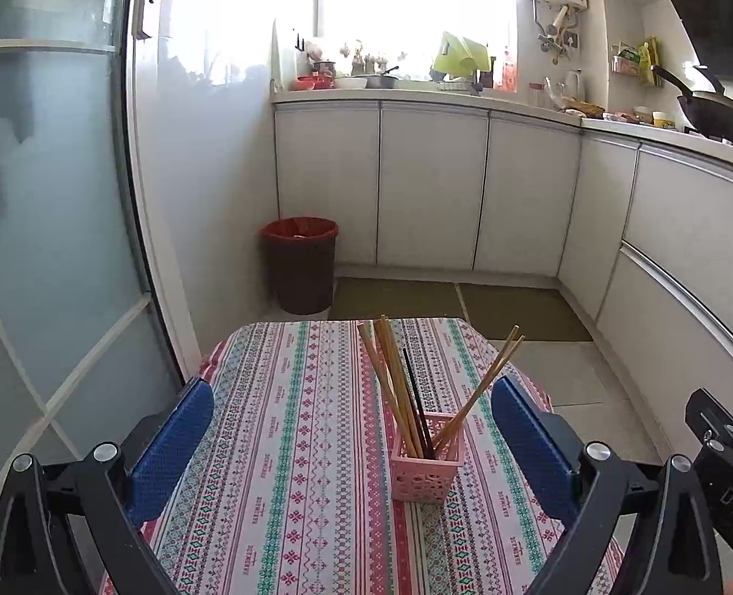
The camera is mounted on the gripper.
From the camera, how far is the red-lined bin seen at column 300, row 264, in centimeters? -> 114.4 cm.
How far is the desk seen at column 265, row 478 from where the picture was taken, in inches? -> 15.9 in.
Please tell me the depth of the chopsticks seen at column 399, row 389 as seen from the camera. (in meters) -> 0.374 m.
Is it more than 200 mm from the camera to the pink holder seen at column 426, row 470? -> Yes.
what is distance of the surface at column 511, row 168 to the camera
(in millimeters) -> 1175 mm.
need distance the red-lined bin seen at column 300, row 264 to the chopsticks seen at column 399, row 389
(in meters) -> 0.840 m.
